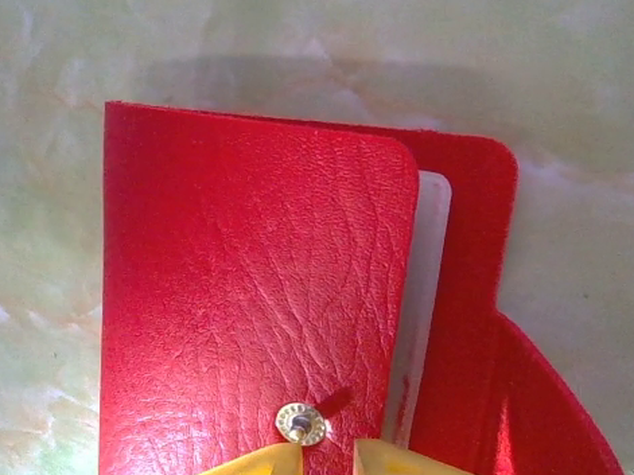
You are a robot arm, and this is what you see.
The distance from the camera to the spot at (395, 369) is 9.7 centimeters.
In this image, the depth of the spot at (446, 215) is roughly 9.2 centimeters.
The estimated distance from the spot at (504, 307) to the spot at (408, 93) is 4.3 centimeters.
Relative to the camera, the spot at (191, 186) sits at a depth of 10.1 centimeters.
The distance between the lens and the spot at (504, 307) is 9.5 centimeters.
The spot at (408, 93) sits 9.7 centimeters from the camera.
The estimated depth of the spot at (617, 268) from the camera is 8.7 centimeters.
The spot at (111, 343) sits 11.8 centimeters from the camera.
